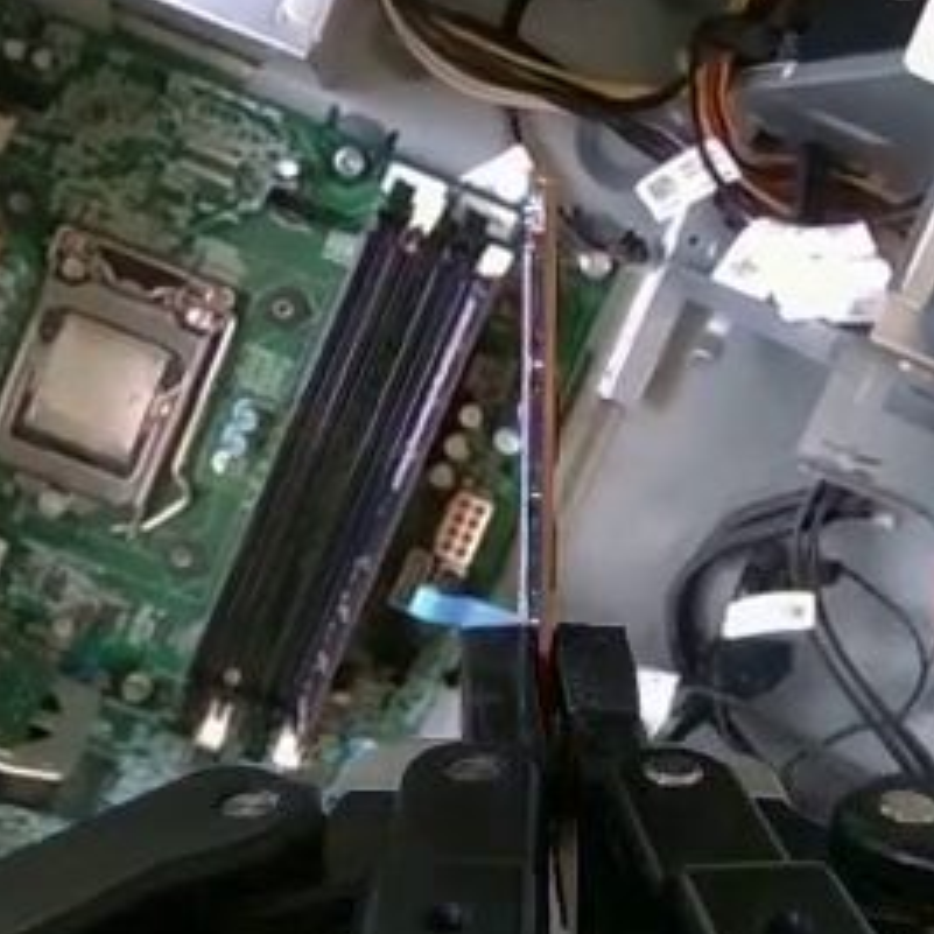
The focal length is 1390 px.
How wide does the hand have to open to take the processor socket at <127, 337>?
approx. 1.9 in

